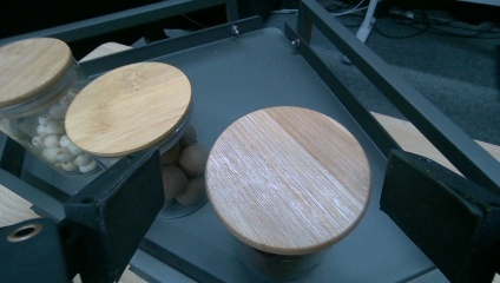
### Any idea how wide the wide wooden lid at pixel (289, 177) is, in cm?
6.4 centimeters

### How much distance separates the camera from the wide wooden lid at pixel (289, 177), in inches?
3.9 inches

